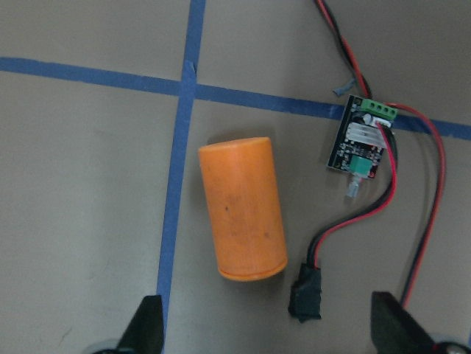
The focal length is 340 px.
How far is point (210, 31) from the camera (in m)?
0.221
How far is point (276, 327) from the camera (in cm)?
25.4
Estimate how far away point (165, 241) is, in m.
0.243
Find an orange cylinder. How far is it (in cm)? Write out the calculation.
Pixel: (238, 167)
Edge pixels: (233, 141), (253, 279)
Apparent size = sqrt((253 - 233)^2 + (279 - 141)^2) = 139 px
Physical size ≈ 8.4 cm
Depth = focal length * physical size / apparent size = 340 * 8.4 / 139 = 20.5 cm
